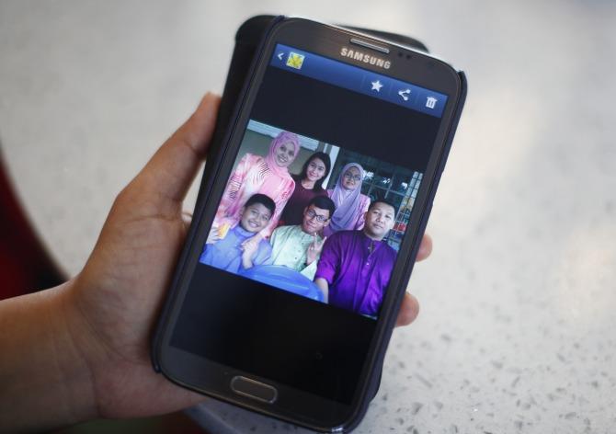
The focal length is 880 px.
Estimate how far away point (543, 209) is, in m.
0.380
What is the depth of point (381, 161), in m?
0.332
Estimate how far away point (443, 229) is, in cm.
37.7
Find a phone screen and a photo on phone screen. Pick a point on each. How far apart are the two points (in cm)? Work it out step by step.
Phone screen: at (311, 223), depth ≈ 32.7 cm
Photo on phone screen: at (312, 219), depth ≈ 32.7 cm
Offset across the image ≈ 0.2 cm
Depth offset = 32.7 − 32.7 = 0.0 cm
Total distance = √(offset across the image² + depth offset²) = √(0.2² + 0.0²) = 0.2 cm
